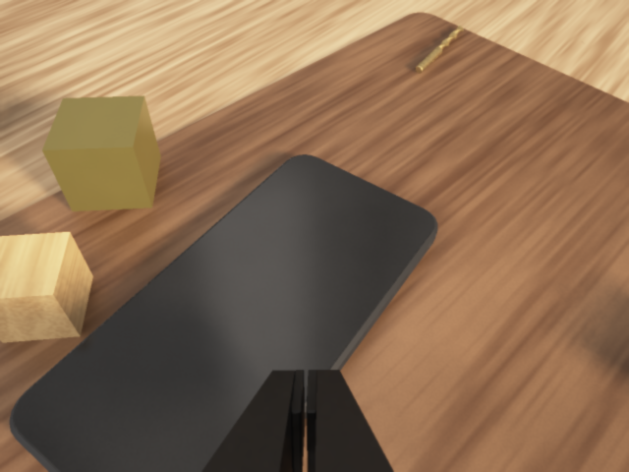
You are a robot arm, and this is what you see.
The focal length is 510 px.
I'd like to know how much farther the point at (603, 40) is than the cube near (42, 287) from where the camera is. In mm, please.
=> The gap is 164 mm.
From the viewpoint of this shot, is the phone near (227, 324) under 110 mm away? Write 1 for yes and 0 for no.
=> 0
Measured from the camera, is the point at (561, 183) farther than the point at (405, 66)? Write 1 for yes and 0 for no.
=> 0
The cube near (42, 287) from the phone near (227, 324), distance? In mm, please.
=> The distance is about 60 mm.
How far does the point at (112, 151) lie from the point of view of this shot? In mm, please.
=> Estimated at 199 mm.
